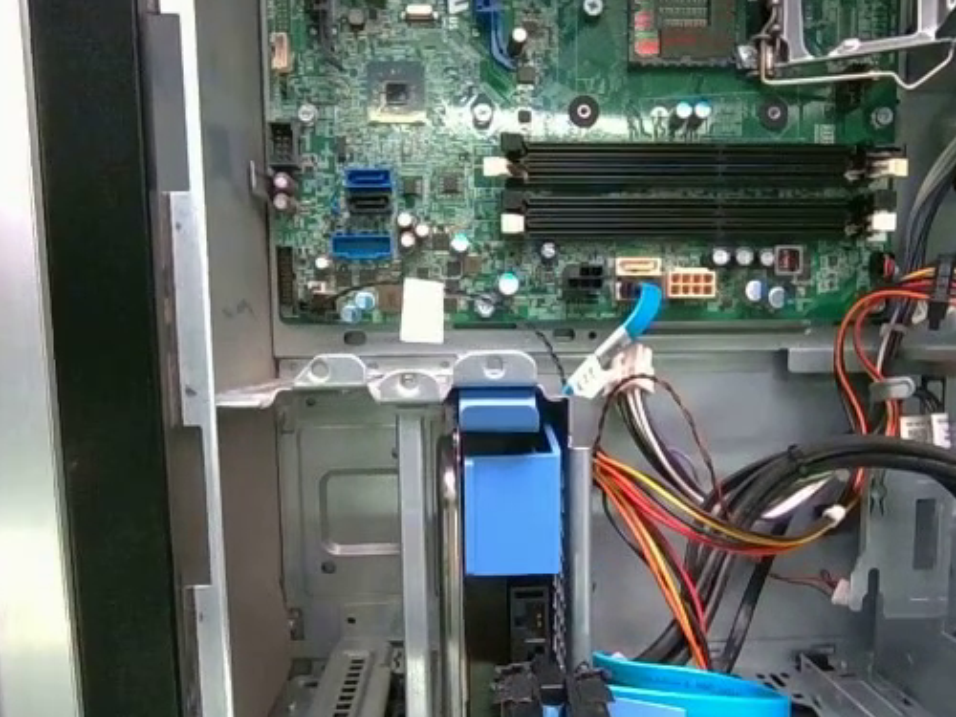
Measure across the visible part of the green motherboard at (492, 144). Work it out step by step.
Actual span: about 24.3 cm
Endpoints: (270, 144), (890, 144)
Span in the image = 890 - 270 = 620 px
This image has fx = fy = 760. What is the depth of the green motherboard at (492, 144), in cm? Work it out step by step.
Distance = focal length * actual span / span in the image = 760 * 24.3 / 620 = 29.8 cm
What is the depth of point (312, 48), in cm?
28.6
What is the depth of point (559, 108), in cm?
29.2
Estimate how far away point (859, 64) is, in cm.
29.0
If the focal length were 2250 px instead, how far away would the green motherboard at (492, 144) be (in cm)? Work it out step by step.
Distance = focal length * actual span / span in the image = 2250 * 24.3 / 620 = 88.2 cm
